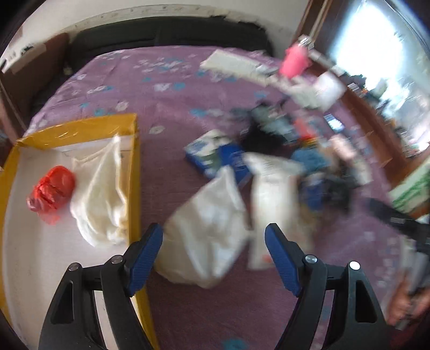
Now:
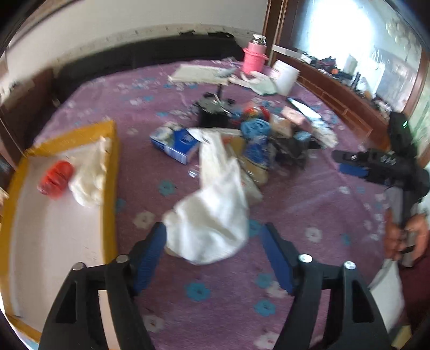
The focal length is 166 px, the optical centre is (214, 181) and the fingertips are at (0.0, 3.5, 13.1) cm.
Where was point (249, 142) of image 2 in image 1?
[304, 179]
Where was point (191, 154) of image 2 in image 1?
[241, 186]
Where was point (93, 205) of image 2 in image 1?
[109, 246]
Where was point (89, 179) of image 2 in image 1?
[101, 208]
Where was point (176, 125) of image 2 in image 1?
[221, 137]
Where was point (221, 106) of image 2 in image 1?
[278, 126]
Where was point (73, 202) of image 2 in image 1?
[77, 234]
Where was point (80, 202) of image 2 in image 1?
[89, 241]
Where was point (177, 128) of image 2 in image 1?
[223, 143]
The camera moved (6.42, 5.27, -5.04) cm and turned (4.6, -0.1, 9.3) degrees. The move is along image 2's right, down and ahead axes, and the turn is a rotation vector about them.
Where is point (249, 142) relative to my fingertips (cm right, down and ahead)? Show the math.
Match in image 1: (304, 179)
Lens distortion: too large to triangulate
Depth ≈ 24.4 cm
Right of the camera ≈ 5.4 cm
Down from the camera ≈ -6.0 cm
From the fingertips = (right, down, depth) − fingertips = (5.4, -6.0, 24.4) − (0.0, 3.5, 13.1) = (5.4, -9.5, 11.3) cm
If I closed now, would that point be between the fingertips? no
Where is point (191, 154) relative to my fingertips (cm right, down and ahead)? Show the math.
Match in image 1: (241, 186)
Lens distortion: small
Without the rotation = (241, 186) rotated by (-4.6, 0.1, -9.3) degrees = (243, 195)
Parallax in x = 243 − 191 = 52 px
Pixels from centre = 243 − 214 = 29 px
Depth = (focal length × move right − pixels from centre × move ahead) / parallax = (166 × 6.42 − 29 × (-5.04)) / 52 = (1065.72 − (-146.16)) / 52 = 1211.88 / 52 = 23.3 cm
Right of the camera = (x − centre x) × depth / focal length = (191 − 214) × 23.3 / 166 = -3.2 cm
Down from the camera = (y − centre y) × depth / focal length = (154 − 181) × 23.3 / 166 = -3.8 cm
From the fingertips = (right, down, depth) − fingertips = (-3.2, -3.8, 23.3) − (0.0, 3.5, 13.1) = (-3.2, -7.3, 10.2) cm
If I closed now, would that point be between the fingertips? no
